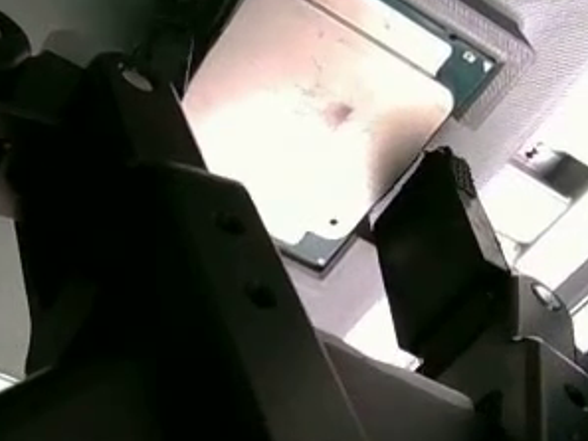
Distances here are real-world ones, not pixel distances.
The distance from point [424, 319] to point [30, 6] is 4 in.
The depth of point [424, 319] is 5 in.
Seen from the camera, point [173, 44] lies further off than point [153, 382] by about 2 in.
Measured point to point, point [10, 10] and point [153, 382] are 4 in apart.
